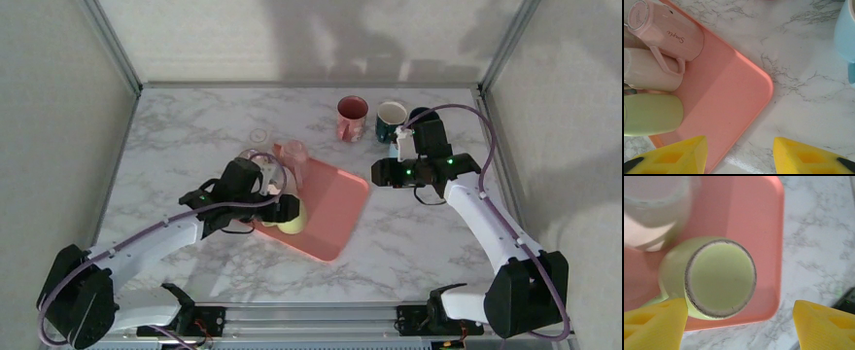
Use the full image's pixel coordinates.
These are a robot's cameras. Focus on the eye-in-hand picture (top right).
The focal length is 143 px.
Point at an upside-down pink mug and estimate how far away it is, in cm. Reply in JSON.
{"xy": [667, 32], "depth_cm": 22.7}
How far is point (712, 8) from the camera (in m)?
0.307
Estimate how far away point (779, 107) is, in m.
0.234
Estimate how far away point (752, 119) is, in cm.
24.4
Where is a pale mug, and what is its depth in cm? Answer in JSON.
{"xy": [649, 69], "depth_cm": 24.6}
